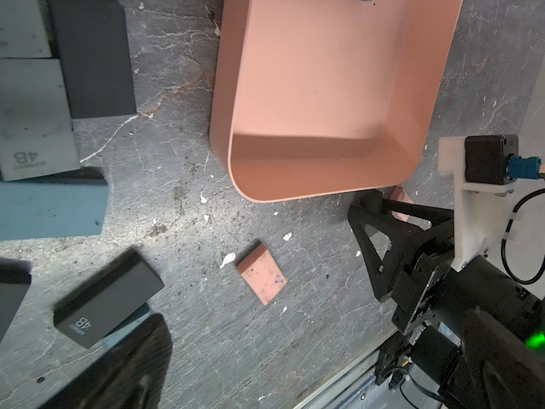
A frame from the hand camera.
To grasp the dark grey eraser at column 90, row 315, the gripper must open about 1.0 inches.
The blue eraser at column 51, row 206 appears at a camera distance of 5.2 inches.
